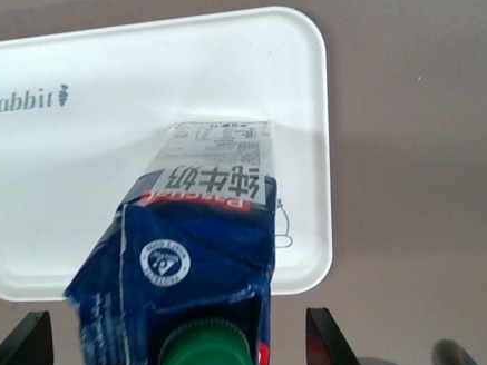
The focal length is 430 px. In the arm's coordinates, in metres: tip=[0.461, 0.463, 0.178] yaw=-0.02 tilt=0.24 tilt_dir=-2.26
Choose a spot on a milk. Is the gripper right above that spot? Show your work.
Milk: pixel (184, 274)
Where the gripper would land: (179, 316)
Error right in the picture ≈ 0.005 m
Error up in the picture ≈ 0.026 m
Picture right, in the arm's axes = (cos(yaw), sin(yaw)) = (cos(-0.02), sin(-0.02)) = (1.000, -0.020)
Picture up, in the arm's axes = (-sin(yaw), cos(yaw)) = (0.020, 1.000)
Move = error right * picture right + error up * picture up = 0.005 * (1.000, -0.020) + 0.026 * (0.020, 1.000) = (0.006, 0.026) m
Goal = tip + move = (0.461, 0.463) + (0.006, 0.026) = (0.467, 0.489) m
Length of the move = sqrt(0.006^2 + 0.026^2) = 0.027 m
Lined up (within 0.02 m)? 0.027 >= 0.02, so no
